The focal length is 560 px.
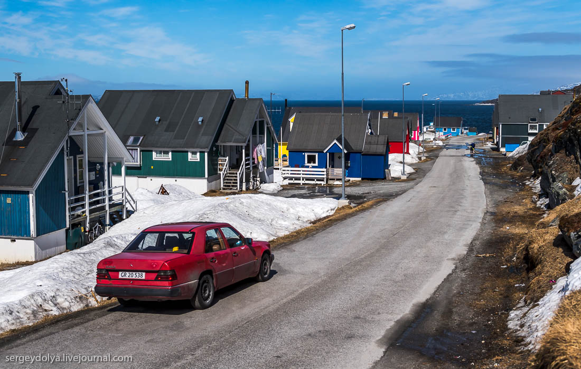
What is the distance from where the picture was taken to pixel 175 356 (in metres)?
8.48

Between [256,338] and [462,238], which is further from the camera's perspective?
[462,238]

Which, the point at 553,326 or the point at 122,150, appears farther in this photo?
the point at 122,150

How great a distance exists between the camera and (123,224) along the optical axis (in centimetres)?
2452

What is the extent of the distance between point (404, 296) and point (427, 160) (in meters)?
55.9

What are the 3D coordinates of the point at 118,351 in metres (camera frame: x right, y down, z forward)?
(-2.68, 2.60, 8.71)

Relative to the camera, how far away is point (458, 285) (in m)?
12.9

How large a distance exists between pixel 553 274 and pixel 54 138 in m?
19.0

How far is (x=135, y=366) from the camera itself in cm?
810

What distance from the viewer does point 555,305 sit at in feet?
30.8

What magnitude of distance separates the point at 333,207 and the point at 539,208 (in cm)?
912

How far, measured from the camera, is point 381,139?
46.9 m

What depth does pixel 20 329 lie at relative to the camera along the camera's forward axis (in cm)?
1016

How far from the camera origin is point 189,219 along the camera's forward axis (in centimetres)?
2167

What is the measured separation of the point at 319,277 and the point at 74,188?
52.0 feet

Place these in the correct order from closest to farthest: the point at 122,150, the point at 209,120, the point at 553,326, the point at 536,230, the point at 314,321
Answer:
the point at 553,326 → the point at 314,321 → the point at 536,230 → the point at 122,150 → the point at 209,120

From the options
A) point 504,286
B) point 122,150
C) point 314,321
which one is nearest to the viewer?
point 314,321

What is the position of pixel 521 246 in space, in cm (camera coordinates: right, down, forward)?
(632, 169, 1527)

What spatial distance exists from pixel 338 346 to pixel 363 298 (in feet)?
9.56

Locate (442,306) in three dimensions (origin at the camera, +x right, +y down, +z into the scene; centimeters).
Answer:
(308, 247, 1131)

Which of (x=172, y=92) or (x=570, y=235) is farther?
(x=172, y=92)

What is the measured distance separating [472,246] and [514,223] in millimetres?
4820

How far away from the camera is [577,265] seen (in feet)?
33.7
